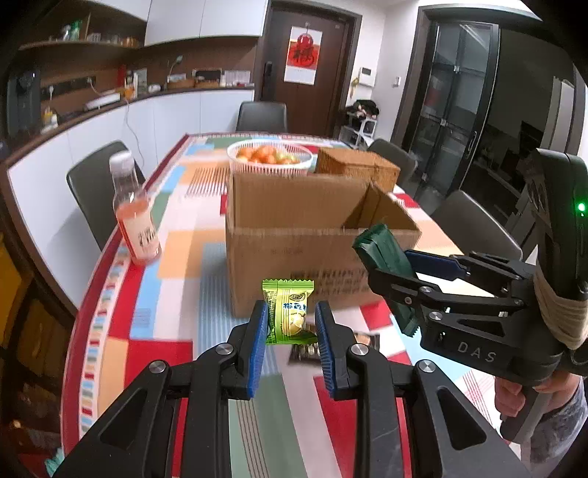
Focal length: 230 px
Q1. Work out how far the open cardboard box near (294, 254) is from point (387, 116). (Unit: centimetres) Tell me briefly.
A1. approx 220.2 centimeters

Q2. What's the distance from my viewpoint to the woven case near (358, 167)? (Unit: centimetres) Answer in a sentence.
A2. Its depth is about 59.7 centimeters.

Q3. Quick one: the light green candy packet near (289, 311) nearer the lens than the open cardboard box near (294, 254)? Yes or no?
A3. yes

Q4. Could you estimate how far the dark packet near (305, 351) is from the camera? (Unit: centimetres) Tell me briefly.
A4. Looks like 26.1 centimeters.

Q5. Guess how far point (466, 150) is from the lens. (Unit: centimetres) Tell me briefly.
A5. About 108.5 centimeters from the camera.

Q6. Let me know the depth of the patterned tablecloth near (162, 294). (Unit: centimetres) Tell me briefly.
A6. Estimated at 30.6 centimeters.

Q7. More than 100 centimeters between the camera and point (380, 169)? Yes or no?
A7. no

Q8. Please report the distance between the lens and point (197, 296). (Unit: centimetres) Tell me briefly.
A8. 31.6 centimeters from the camera.

